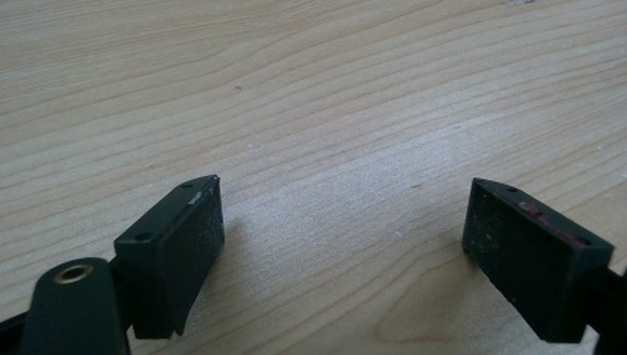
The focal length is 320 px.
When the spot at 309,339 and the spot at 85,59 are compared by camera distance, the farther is the spot at 85,59.
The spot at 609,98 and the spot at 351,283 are 13.7 cm apart.
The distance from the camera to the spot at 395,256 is 10.5 cm.
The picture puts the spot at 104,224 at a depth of 10.9 cm.
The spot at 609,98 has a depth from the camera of 13.6 cm.
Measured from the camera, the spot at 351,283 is 10.1 cm away.
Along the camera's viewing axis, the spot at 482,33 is 15.4 cm out.
